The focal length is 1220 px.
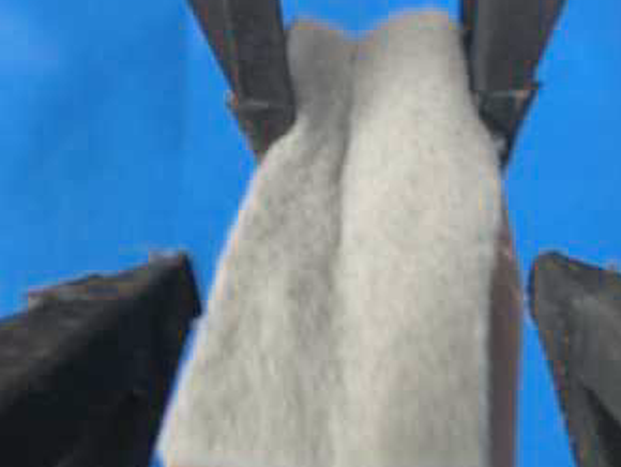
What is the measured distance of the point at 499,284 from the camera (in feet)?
0.75

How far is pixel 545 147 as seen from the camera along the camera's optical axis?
1.443 ft

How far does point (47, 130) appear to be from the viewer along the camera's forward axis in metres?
0.48

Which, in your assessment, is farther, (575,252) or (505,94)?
(575,252)

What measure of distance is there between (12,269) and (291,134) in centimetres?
21.4

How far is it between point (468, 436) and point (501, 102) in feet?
0.26

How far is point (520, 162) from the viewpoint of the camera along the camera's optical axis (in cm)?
43.7

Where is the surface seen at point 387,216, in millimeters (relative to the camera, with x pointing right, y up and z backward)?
(15, 3, -236)

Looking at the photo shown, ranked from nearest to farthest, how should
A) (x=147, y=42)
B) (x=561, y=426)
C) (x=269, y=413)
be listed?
(x=269, y=413) → (x=561, y=426) → (x=147, y=42)

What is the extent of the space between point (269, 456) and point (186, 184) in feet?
0.82

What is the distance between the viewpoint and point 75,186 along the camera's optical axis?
458mm

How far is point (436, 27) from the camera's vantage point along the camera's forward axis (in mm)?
268

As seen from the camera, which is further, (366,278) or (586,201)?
(586,201)

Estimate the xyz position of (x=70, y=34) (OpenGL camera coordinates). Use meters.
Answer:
(-0.098, 0.082, -0.507)

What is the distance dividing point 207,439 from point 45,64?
1.039 ft

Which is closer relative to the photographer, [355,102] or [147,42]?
[355,102]

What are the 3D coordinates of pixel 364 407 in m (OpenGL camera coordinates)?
(0.010, -0.031, -0.214)

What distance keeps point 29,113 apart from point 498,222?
0.963ft

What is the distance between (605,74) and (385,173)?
9.41 inches

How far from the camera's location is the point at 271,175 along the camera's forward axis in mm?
248

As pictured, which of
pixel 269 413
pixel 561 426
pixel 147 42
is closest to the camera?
pixel 269 413

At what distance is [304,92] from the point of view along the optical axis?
0.26 metres

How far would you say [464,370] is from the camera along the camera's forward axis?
213 millimetres
